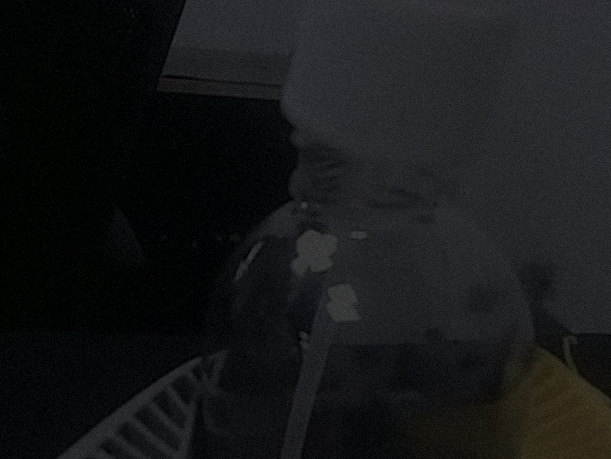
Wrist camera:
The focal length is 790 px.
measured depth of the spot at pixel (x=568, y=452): 10.0 centimeters
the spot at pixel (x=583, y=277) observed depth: 108.8 centimeters
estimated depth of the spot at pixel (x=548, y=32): 113.6 centimeters
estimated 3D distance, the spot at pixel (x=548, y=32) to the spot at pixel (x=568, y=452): 112.9 centimeters
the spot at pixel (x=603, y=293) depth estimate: 105.2 centimeters
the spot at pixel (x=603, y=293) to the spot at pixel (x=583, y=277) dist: 4.3 centimeters
